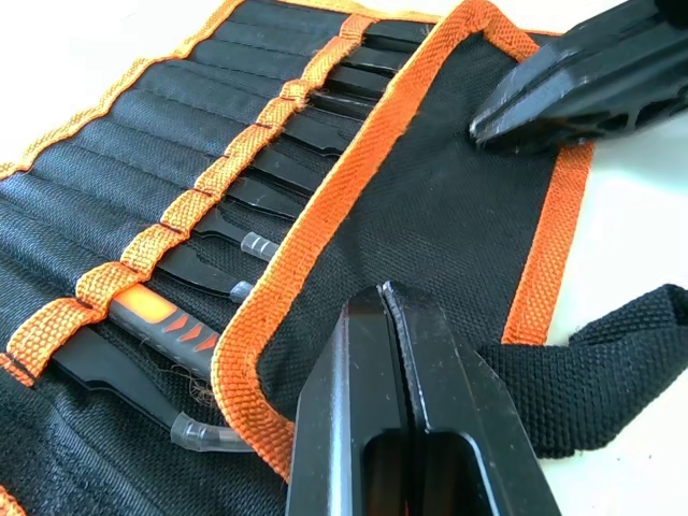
### Is the black strap near column 602, row 356 less than 6 centimeters away from where the picture was taken?
no

### Checking: how far is point column 603, row 314 from my camera right now?
approximately 10.4 centimeters

### distance camera point column 306, row 131
approximately 13.4 centimeters

### how far is it the black strap near column 602, row 356 to point column 603, row 314
approximately 2.3 centimeters

### Let me know the depth of point column 212, row 368.
approximately 8.2 centimeters

